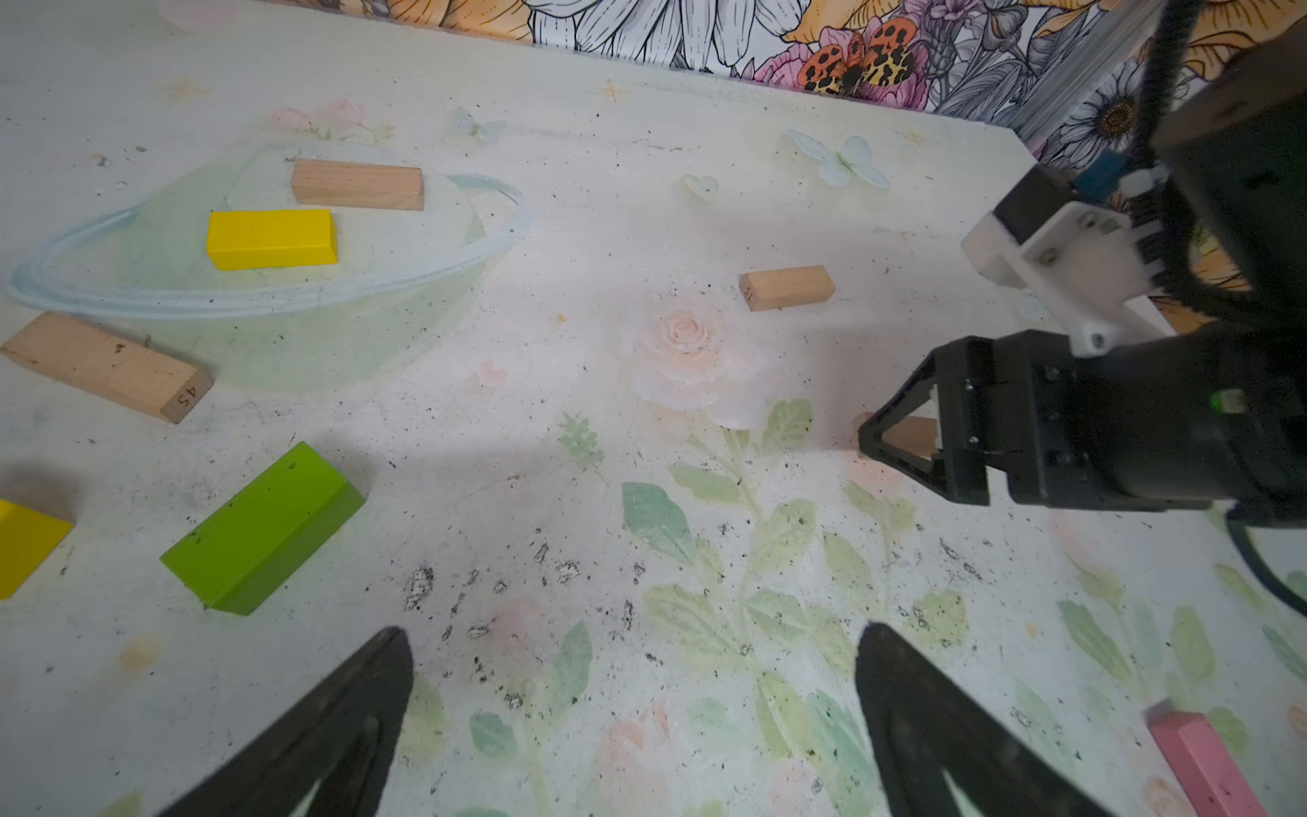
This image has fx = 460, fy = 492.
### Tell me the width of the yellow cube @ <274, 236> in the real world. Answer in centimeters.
3.2

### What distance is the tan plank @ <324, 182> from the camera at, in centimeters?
29.8

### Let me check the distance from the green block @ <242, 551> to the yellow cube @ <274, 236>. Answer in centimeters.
17.7

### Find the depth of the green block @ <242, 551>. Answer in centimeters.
18.3

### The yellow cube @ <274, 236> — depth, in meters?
0.269

